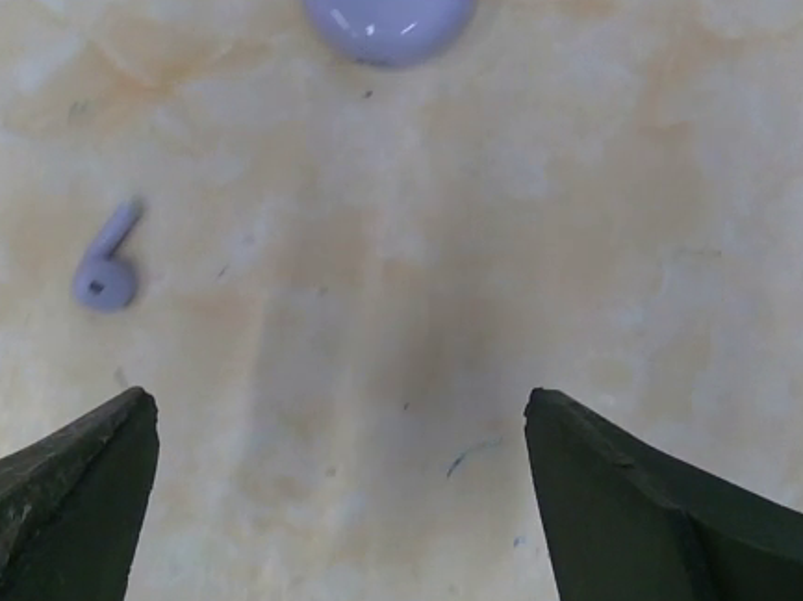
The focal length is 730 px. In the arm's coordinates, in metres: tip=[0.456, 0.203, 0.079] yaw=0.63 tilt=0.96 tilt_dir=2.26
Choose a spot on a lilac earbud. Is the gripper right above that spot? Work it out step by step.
Lilac earbud: pixel (102, 281)
Where the gripper would land: (366, 393)
Gap right in the image ≈ -0.075 m
Gap up in the image ≈ 0.031 m
Image right, in the arm's axes = (cos(yaw), sin(yaw)) = (cos(0.63), sin(0.63)) = (0.808, 0.589)
Image up, in the arm's axes = (-sin(yaw), cos(yaw)) = (-0.589, 0.808)
Move = gap right × image right + gap up × image up = -0.075 × (0.808, 0.589) + 0.031 × (-0.589, 0.808) = (-0.079, -0.019) m
Target = tip + move = (0.456, 0.203) + (-0.079, -0.019) = (0.377, 0.184) m
Length of the move = √((-0.079)² + (-0.019)²) = 0.081 m
Lined up (within 0.02 m)? 0.081 ≥ 0.02, so no
